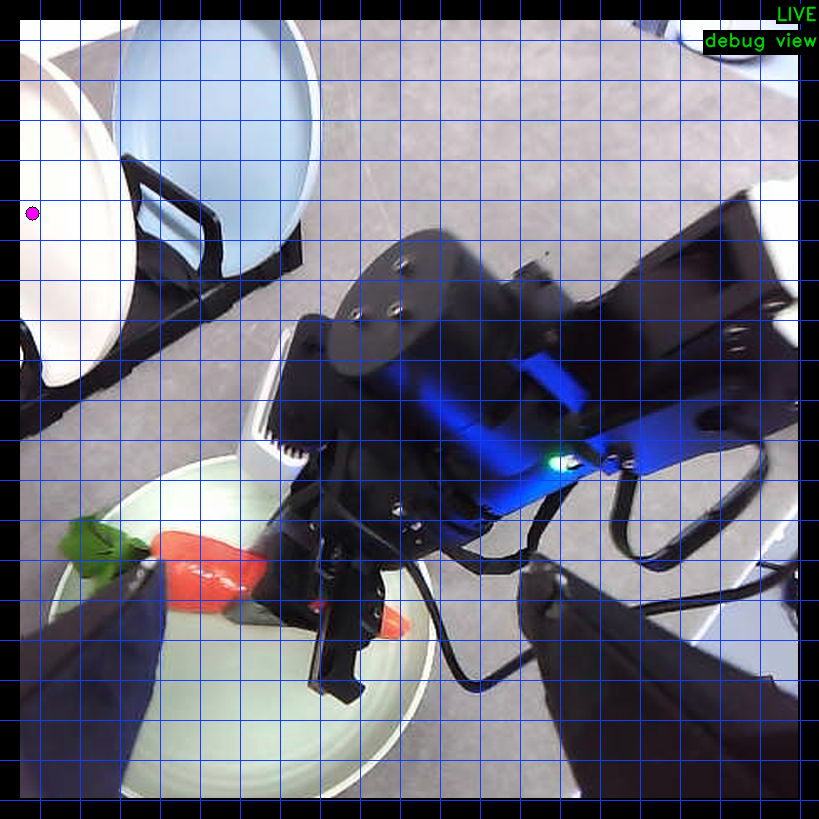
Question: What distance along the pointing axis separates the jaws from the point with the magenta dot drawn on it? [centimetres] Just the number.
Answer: 38.6

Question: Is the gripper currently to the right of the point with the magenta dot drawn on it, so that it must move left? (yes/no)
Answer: Yes.

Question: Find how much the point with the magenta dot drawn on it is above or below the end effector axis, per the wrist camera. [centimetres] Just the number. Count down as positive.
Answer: -2.8

